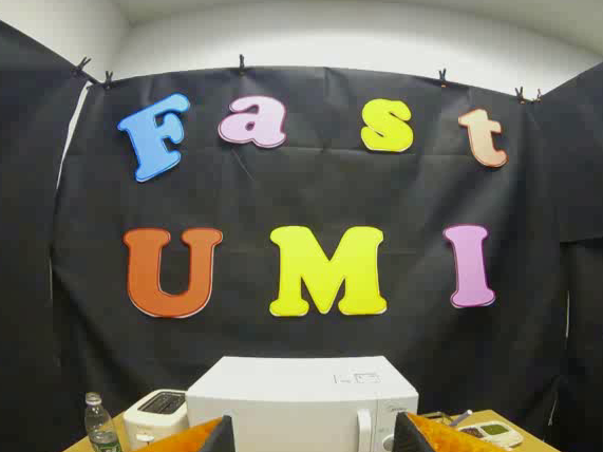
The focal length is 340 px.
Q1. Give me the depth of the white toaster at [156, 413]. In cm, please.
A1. 50.9 cm.

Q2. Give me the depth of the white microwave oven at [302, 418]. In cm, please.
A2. 45.1 cm.

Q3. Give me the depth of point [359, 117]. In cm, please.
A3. 107.7 cm.

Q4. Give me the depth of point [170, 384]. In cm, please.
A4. 83.2 cm.

